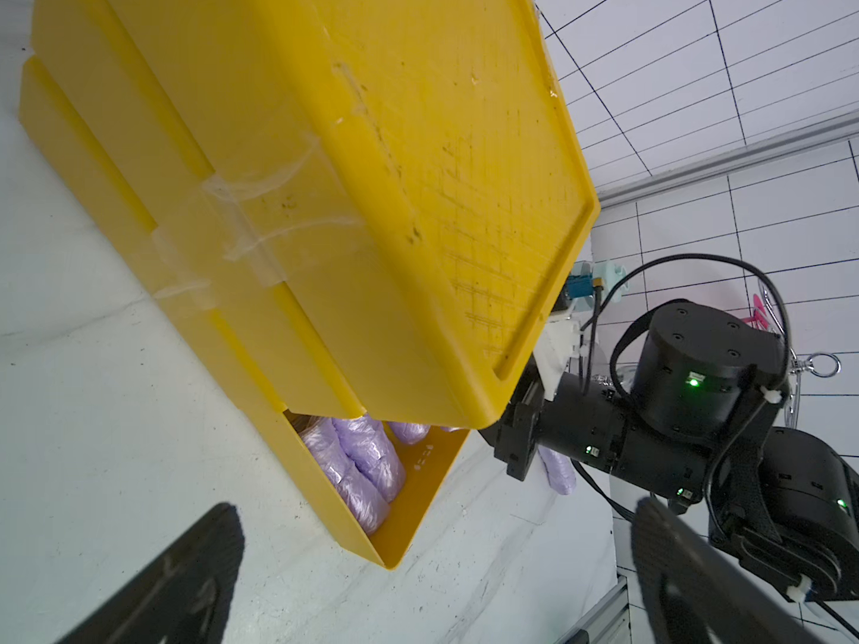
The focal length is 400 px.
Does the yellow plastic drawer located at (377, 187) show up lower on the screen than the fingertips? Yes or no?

no

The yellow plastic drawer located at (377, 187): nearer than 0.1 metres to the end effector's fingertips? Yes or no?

yes

